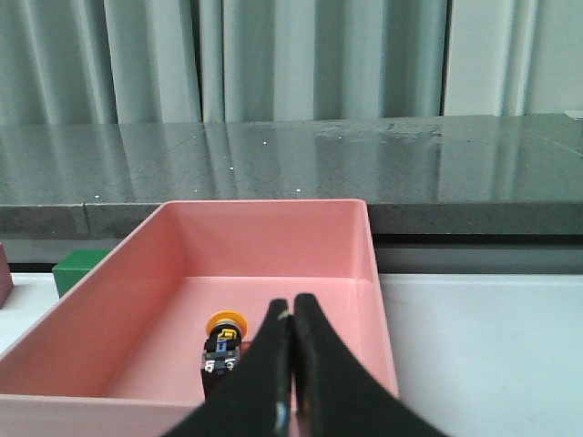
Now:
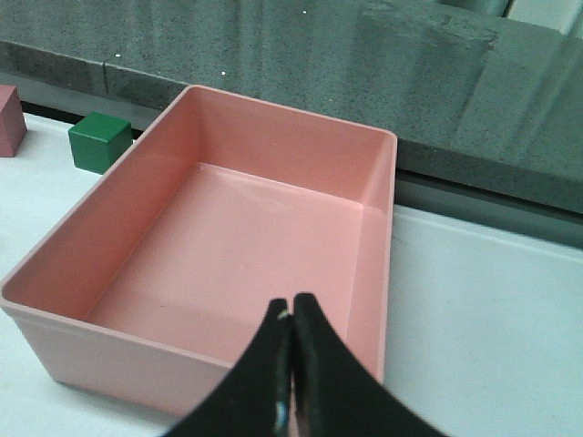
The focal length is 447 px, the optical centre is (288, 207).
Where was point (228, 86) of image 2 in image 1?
[201, 197]
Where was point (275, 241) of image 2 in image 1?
hidden
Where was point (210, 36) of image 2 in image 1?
[182, 170]
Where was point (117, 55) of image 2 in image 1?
[96, 196]
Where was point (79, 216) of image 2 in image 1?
[58, 315]
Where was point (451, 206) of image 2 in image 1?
[441, 262]
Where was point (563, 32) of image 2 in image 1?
[496, 115]
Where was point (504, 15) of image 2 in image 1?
[440, 115]
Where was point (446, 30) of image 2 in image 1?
[392, 131]
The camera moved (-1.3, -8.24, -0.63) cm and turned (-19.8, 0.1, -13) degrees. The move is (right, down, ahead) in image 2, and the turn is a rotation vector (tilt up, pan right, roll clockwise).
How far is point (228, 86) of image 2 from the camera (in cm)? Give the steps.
Match in image 1: (201, 197)
Lens distortion: small
Without the rotation = (201, 197) rotated by (19.8, -0.1, 13) degrees = (217, 14)
Disparity in y = 14 - 86 = -72 px
Pixels from centre = 14 - 207 = -193 px
Depth = (focal length * move down - pixels from centre * move ahead) / disparity = (447 * (-8.24) - (-193) * (-0.63)) / (-72) = (-3683.28 - 121.59) / (-72) = -3804.87 / (-72) = 52.8 cm
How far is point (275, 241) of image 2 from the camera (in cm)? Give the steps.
Match in image 1: hidden, so can't triangulate
Estimated depth ~ 47.9 cm
